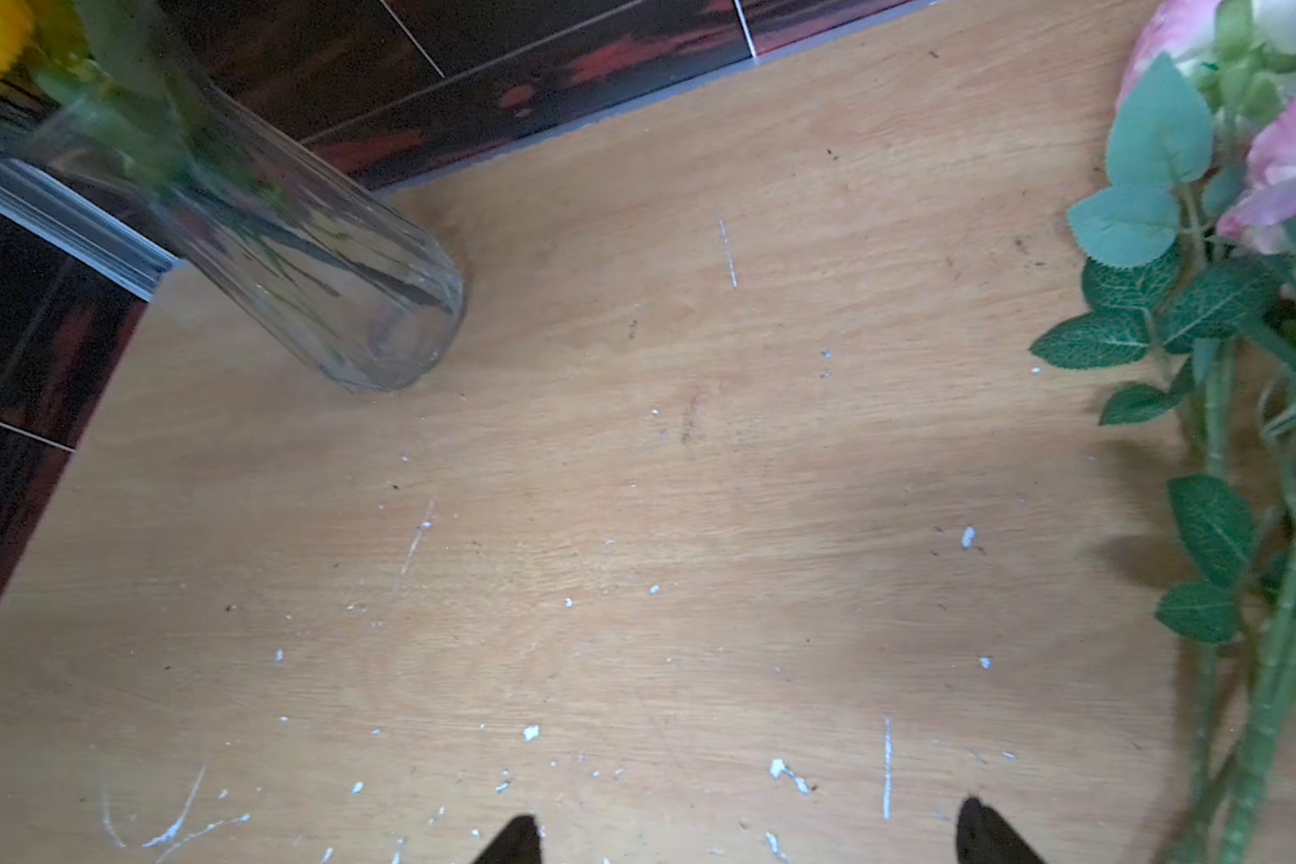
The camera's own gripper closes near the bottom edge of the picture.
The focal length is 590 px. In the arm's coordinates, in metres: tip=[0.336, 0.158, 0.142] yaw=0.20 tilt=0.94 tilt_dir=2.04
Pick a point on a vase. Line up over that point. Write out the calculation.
Vase: at (332, 269)
Spot straight below the gripper: (868, 821)
Offset right in the image ≈ -0.267 m
Offset up in the image ≈ 0.258 m
Image right, in the arm's axes = (cos(yaw), sin(yaw)) = (cos(0.20), sin(0.20)) = (0.980, 0.199)
Image up, in the arm's axes = (-sin(yaw), cos(yaw)) = (-0.199, 0.980)
Move = offset right · image right + offset up · image up = -0.267 · (0.980, 0.199) + 0.258 · (-0.199, 0.980) = (-0.313, 0.200) m
Goal = tip + move = (0.336, 0.158) + (-0.313, 0.200) = (0.023, 0.358) m
Length of the move = √((-0.313)² + 0.200²) = 0.371 m
Lined up before moving (within 0.02 m)? 0.371 ≥ 0.02, so no
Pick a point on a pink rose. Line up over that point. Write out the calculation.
Pink rose: at (1179, 32)
Spot straight below the gripper: (868, 821)
Offset right in the image ≈ 0.150 m
Offset up in the image ≈ 0.263 m
Image right, in the arm's axes = (cos(yaw), sin(yaw)) = (cos(0.20), sin(0.20)) = (0.980, 0.199)
Image up, in the arm's axes = (-sin(yaw), cos(yaw)) = (-0.199, 0.980)
Move = offset right · image right + offset up · image up = 0.150 · (0.980, 0.199) + 0.263 · (-0.199, 0.980) = (0.095, 0.288) m
Goal = tip + move = (0.336, 0.158) + (0.095, 0.288) = (0.431, 0.446) m
Length of the move = √(0.095² + 0.288²) = 0.303 m
Lined up before moving (within 0.02 m)? 0.303 ≥ 0.02, so no
